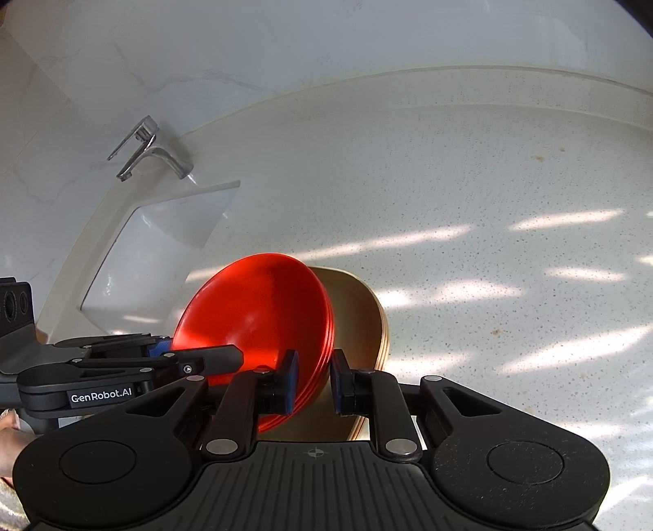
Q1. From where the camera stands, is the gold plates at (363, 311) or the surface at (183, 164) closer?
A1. the gold plates at (363, 311)

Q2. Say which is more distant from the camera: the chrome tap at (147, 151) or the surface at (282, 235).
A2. the chrome tap at (147, 151)

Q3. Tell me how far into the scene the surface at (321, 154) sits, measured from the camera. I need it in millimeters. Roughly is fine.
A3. 359 millimeters

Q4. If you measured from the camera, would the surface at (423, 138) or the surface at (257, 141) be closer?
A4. the surface at (423, 138)

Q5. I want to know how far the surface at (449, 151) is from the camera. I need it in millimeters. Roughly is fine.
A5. 272 millimeters

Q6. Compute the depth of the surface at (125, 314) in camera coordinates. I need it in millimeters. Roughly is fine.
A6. 503 millimeters

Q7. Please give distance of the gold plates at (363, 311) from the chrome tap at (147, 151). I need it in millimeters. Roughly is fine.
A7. 494 millimeters

